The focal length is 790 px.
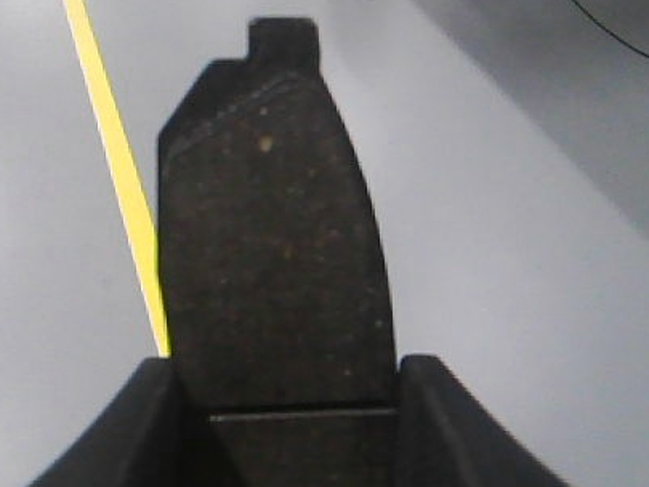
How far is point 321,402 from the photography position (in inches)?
4.86

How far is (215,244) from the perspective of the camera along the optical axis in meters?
0.120

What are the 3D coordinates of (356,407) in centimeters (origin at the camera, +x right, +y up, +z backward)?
(0.5, -2.5, -12.4)

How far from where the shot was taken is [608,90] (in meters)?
2.154

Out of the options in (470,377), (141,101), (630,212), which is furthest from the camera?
(141,101)

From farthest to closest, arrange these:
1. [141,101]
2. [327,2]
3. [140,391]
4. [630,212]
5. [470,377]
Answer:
[327,2], [141,101], [630,212], [470,377], [140,391]

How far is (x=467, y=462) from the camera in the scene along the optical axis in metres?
0.100

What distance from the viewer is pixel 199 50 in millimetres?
2188

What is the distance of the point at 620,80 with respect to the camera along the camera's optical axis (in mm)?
2194

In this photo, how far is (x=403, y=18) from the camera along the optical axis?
2.417m

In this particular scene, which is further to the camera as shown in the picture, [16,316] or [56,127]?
[56,127]

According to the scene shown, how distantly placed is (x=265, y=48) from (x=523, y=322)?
1.432 metres

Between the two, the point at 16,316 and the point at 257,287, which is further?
the point at 16,316

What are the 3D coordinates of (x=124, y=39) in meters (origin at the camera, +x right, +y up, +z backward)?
(-0.572, 0.584, -2.213)

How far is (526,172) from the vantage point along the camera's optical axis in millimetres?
1858

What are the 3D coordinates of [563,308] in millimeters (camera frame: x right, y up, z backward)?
(453, -123, -1533)

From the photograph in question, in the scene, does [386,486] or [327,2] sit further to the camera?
[327,2]

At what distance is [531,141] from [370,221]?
1.913 m

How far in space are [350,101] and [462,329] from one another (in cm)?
77.5

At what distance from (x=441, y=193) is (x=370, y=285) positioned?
1682 millimetres

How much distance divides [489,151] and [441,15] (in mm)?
718

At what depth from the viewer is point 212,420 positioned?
0.402 ft
